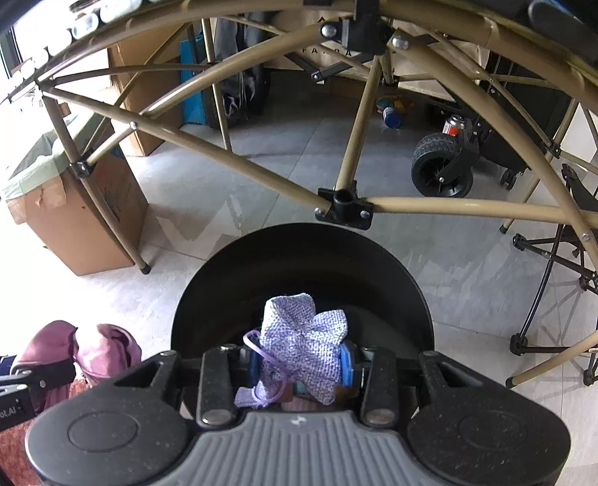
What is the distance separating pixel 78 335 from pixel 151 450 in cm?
16.1

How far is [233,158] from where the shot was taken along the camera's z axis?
0.710ft

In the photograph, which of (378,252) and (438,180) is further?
(438,180)

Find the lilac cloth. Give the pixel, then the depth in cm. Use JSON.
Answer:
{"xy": [303, 348], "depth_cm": 11.8}

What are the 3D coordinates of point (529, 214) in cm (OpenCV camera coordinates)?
(17.9, -4.3, 16.0)

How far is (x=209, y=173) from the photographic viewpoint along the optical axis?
74.8cm

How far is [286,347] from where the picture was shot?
0.119m

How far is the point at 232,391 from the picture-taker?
0.068 metres

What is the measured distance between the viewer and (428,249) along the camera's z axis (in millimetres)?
595

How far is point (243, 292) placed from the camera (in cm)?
29.7

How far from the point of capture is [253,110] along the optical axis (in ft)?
2.260

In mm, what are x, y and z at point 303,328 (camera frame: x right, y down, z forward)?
(1, 27, 127)

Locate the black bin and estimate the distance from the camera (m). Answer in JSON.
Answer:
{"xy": [419, 299], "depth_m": 0.226}

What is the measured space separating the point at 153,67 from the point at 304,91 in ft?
2.880

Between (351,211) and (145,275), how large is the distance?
0.526m

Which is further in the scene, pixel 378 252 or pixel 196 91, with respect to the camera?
pixel 378 252

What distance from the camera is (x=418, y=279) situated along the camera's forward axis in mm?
554

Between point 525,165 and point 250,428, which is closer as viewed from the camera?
point 250,428

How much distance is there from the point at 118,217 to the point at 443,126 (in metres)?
1.111
